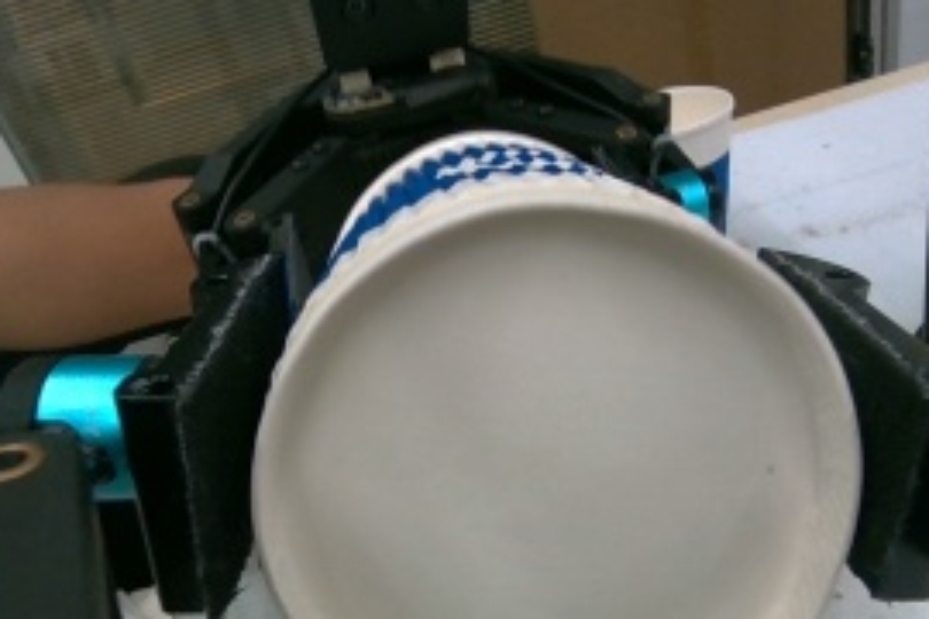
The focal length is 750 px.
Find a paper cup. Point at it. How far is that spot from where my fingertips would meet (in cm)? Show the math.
Where the fingertips would meet: pixel (520, 389), depth ≈ 11.2 cm
Paper cup: pixel (559, 455), depth ≈ 7.6 cm
Forward = object depth - fingertip depth = 7.6 - 11.2 = -3.6 cm
Right of the fingertips ≈ 0.1 cm
Down from the fingertips ≈ 0.5 cm
Straight-line distance = √(forward² + right² + down²) = √((-3.6)² + 0.1² + 0.5²) = 3.6 cm
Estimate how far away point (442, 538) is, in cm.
8.0
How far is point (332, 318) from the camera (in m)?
0.072
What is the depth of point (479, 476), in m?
0.078
